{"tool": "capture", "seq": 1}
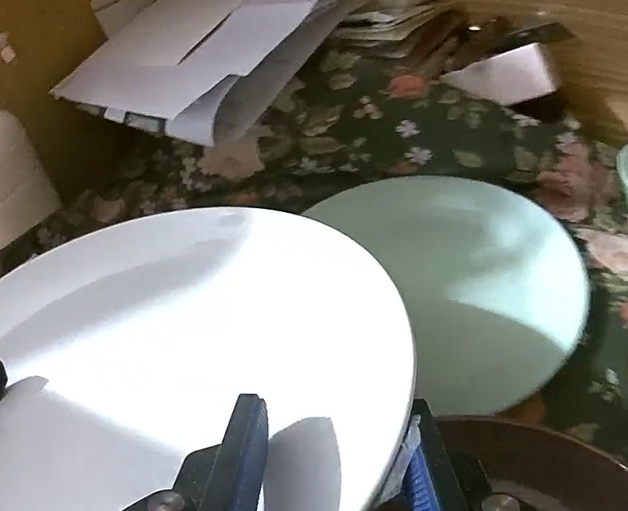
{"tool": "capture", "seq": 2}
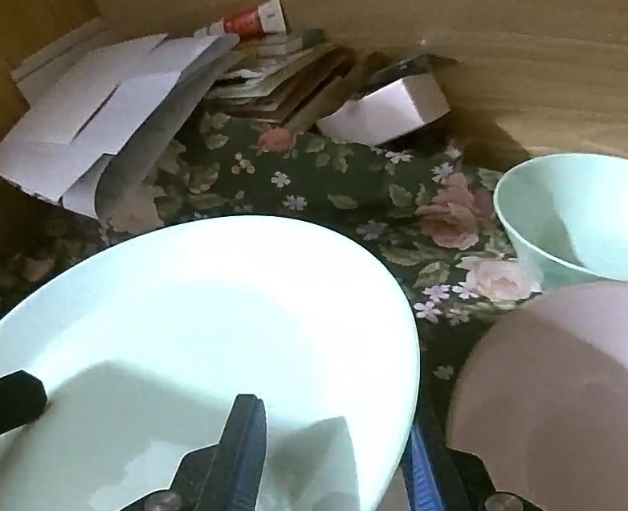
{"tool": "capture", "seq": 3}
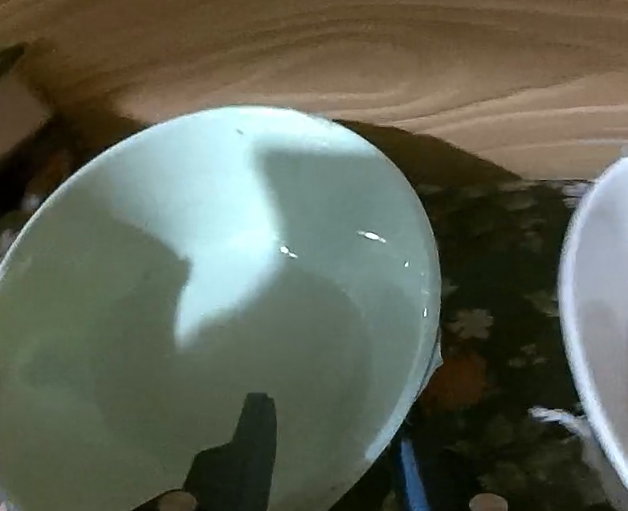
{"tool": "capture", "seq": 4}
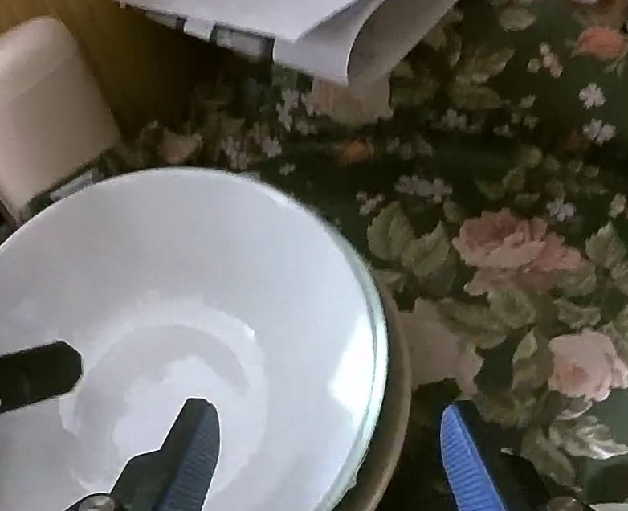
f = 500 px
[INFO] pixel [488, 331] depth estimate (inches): 7.7
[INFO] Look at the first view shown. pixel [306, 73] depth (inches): 11.4
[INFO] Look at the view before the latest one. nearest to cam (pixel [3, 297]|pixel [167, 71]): pixel [3, 297]
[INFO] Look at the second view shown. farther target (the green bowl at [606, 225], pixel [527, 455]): green bowl at [606, 225]
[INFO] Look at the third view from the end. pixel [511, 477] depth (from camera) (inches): 6.7
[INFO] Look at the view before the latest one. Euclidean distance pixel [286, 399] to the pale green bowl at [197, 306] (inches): 1.9
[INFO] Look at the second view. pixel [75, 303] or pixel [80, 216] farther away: pixel [80, 216]
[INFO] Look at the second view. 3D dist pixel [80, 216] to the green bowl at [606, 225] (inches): 16.0
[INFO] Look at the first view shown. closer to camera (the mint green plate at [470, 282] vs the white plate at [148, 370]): white plate
